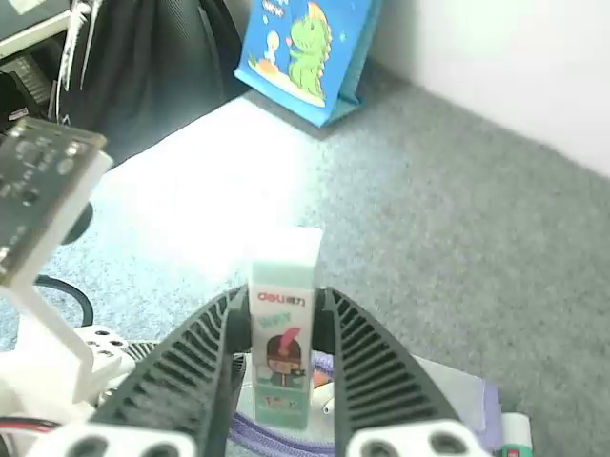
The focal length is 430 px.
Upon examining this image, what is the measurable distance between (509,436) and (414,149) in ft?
1.100

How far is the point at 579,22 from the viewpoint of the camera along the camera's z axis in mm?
375

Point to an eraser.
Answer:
[283, 276]

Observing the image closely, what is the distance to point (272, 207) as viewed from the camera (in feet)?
1.700

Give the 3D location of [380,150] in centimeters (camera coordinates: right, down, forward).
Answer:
(8.5, -10.0, 54.7)

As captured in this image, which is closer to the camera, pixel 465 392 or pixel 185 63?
pixel 465 392

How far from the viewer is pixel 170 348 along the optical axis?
0.097 meters

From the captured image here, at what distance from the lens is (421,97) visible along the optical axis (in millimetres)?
583

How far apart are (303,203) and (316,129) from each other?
0.458 feet

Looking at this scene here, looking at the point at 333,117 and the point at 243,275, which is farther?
the point at 333,117

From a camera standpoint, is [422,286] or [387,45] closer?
[422,286]

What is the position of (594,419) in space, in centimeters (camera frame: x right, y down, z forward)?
(20.7, 14.1, 31.6)

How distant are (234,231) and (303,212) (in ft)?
0.274

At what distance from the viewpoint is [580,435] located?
0.311m

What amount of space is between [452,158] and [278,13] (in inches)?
11.80

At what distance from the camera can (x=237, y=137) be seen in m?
0.622

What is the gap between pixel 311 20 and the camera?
0.542 m

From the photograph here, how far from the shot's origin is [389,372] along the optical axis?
3.75 inches
